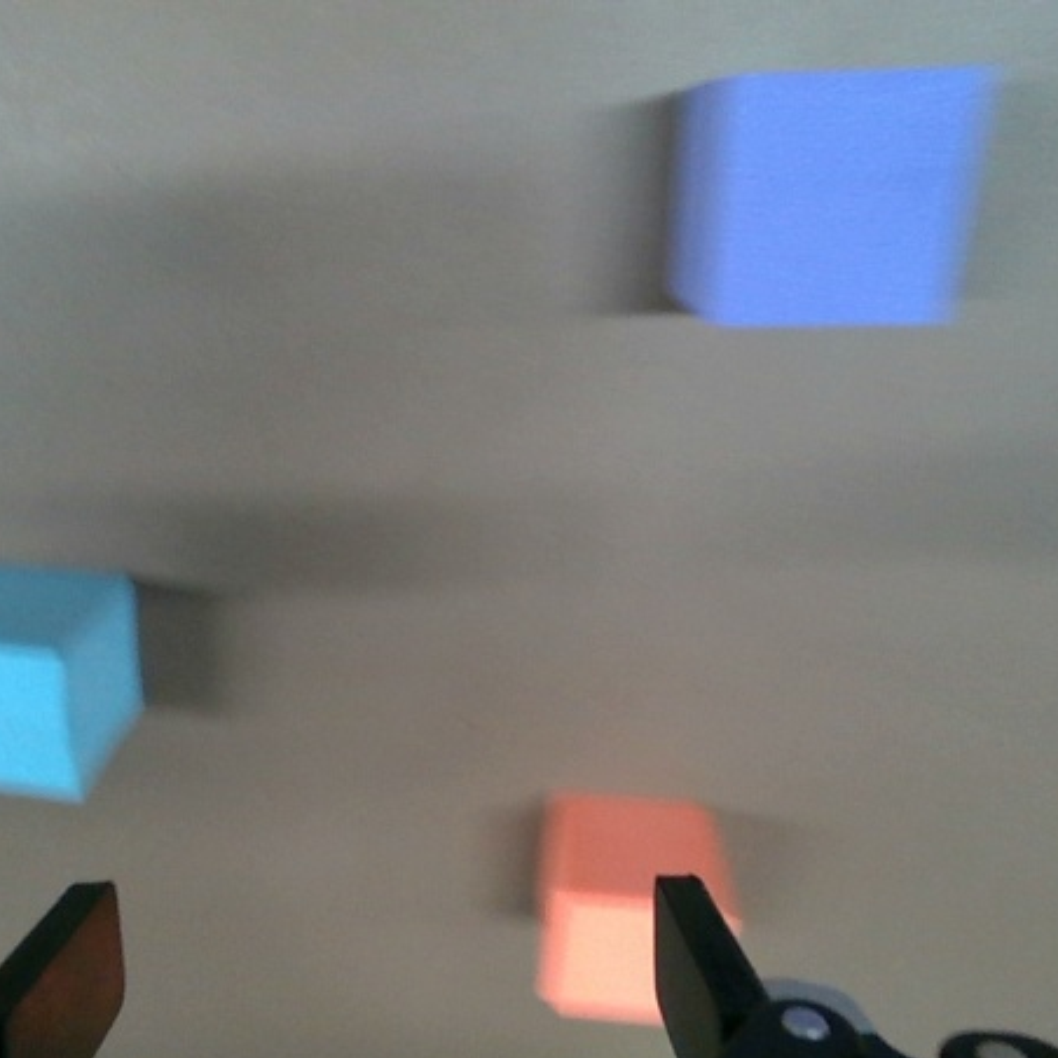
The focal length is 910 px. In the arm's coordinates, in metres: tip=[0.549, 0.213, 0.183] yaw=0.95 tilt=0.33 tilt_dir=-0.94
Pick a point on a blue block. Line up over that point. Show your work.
Blue block: at (825, 186)
Spot straight below the gripper: (466, 513)
Error right in the picture ≈ 0.093 m
Error up in the picture ≈ 0.114 m
Picture right, in the arm's axes = (cos(yaw), sin(yaw)) = (cos(0.95), sin(0.95)) = (0.582, 0.813)
Picture up, in the arm's axes = (-sin(yaw), cos(yaw)) = (-0.813, 0.582)
Move = error right × picture right + error up × picture up = 0.093 × (0.582, 0.813) + 0.114 × (-0.813, 0.582) = (-0.039, 0.142) m
New position = tip + move = (0.549, 0.213) + (-0.039, 0.142) = (0.510, 0.355) m
Distance to move = √((-0.039)² + 0.142²) = 0.147 m
Lined up before moving (within 0.02 m)? 0.147 ≥ 0.02, so no
